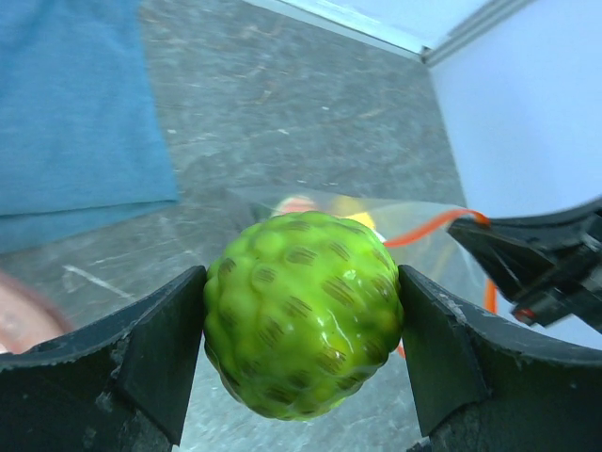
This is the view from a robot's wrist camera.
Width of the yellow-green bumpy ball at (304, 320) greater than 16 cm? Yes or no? No.
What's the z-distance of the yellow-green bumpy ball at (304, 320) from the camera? Approx. 0.101 m.
